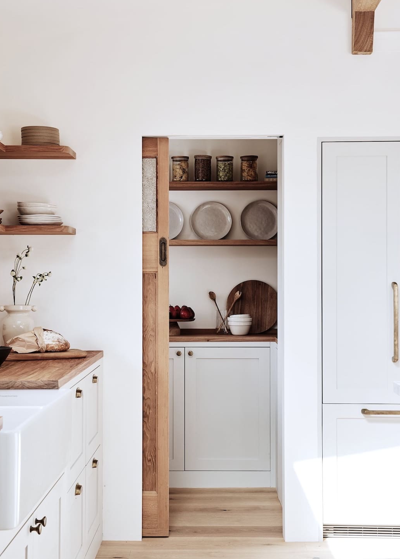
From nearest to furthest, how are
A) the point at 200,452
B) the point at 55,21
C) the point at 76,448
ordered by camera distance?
the point at 76,448
the point at 55,21
the point at 200,452

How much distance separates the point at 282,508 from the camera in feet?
9.94

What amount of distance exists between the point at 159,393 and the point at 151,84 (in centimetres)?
161

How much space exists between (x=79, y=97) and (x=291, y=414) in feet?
6.45

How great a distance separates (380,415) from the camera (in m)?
2.74

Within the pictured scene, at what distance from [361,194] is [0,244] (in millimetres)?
1890

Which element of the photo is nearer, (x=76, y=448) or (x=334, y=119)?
(x=76, y=448)

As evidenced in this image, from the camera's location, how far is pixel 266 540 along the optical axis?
2.69 meters

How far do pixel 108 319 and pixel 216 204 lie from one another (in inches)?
56.6

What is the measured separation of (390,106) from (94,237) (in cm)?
167

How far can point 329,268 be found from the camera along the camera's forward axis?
2765 mm

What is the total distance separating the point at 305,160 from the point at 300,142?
0.10 m

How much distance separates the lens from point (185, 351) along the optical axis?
3390 millimetres

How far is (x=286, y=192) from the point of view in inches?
108

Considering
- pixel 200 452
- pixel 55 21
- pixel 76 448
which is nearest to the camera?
pixel 76 448

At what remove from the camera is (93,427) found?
2.47 metres

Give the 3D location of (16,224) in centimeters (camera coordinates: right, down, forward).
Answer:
(-95, -29, 273)

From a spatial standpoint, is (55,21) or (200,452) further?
(200,452)

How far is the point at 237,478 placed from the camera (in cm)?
339

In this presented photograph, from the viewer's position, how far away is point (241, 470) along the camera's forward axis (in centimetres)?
340

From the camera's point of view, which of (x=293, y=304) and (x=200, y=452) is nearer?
(x=293, y=304)

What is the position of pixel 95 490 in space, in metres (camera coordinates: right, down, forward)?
(-0.50, 1.01, 2.51)

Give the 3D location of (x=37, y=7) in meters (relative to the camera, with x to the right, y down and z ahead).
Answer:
(-0.83, -1.38, 2.69)
